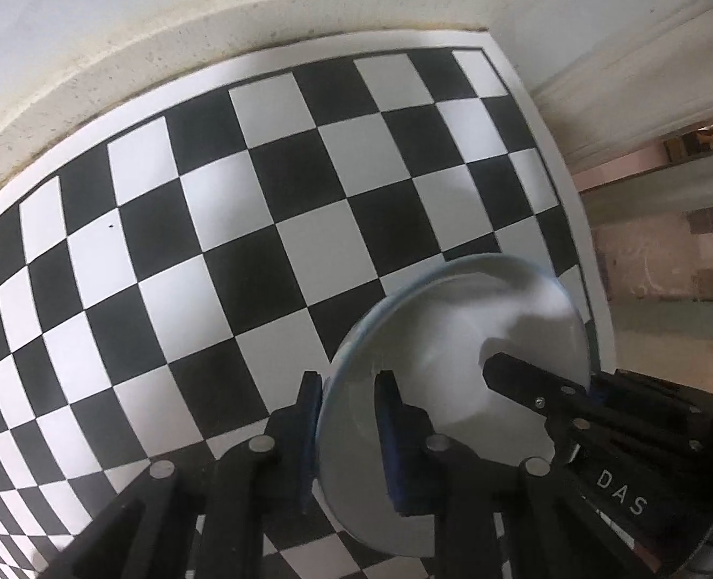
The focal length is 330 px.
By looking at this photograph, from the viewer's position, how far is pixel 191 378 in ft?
0.526

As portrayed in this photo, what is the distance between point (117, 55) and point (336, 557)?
0.355 meters

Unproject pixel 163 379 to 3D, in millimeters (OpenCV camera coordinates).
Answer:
(-108, 51, 157)

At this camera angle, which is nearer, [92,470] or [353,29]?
[92,470]

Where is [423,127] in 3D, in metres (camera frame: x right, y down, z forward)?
(0.045, -0.107, 0.195)

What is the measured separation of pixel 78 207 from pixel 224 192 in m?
0.099

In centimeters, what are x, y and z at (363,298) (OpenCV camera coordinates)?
(0.4, 0.5, 18.3)

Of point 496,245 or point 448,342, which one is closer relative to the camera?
point 448,342

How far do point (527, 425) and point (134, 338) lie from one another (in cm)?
21.7

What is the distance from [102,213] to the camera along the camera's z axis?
0.147 metres

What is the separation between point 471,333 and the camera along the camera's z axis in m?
0.155

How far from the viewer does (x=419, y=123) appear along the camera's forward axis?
0.195 metres

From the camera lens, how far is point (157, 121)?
0.508 ft

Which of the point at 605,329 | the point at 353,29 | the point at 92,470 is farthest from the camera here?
the point at 605,329

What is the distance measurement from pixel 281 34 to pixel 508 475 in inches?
9.89

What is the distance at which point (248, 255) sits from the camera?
0.556ft

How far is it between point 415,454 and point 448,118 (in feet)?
0.687

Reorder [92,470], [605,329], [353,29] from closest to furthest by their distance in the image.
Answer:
[92,470] < [353,29] < [605,329]

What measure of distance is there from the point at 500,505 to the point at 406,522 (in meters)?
0.067

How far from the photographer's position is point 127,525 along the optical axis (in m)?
0.044

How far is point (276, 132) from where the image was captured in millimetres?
173

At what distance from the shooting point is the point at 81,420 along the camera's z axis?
14.0cm

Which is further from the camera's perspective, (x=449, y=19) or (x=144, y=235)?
(x=449, y=19)
